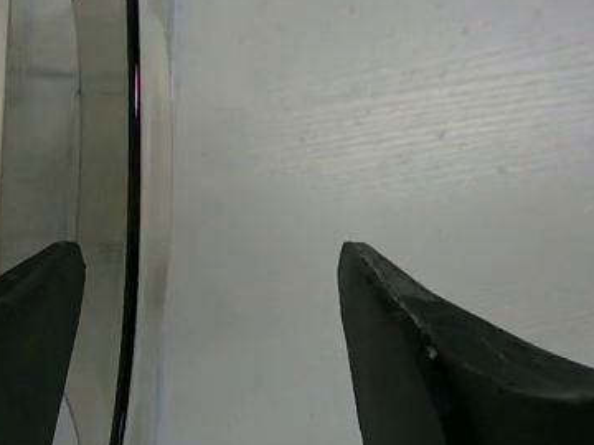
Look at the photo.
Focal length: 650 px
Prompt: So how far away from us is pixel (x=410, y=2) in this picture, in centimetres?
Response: Approx. 37.4 centimetres

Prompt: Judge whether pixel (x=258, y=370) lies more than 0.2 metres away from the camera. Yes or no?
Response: Yes

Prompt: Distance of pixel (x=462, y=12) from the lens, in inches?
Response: Approx. 14.8 inches

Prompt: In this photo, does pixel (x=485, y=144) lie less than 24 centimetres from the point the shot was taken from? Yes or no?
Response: No

